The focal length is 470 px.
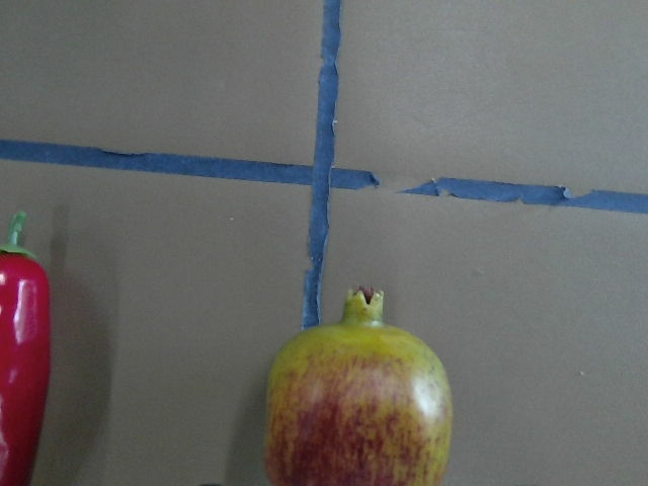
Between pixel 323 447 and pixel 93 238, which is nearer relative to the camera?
pixel 323 447

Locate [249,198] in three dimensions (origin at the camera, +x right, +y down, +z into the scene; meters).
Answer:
(-0.038, -0.021, 0.233)

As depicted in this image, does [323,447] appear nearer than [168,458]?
Yes

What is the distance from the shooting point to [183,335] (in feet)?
0.734

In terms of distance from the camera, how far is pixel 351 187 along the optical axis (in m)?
0.236

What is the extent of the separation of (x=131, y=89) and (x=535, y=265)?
223mm

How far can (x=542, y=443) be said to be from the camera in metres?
0.227

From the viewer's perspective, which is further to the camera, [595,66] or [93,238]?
[595,66]

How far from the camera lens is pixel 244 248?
0.230 m

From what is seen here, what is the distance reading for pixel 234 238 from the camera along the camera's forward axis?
0.230m

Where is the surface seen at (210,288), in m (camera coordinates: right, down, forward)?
(-0.056, 0.023, 0.227)

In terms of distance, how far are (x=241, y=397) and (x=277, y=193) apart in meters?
0.100

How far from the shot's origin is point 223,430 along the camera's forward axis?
8.64 inches

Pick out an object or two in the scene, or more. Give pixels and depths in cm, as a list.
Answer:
- pomegranate (359, 405): 15.3 cm

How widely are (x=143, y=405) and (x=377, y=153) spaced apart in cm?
16.7

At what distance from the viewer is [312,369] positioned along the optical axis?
0.528ft

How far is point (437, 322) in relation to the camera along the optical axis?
0.231 meters

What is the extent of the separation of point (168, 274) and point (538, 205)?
0.189 m
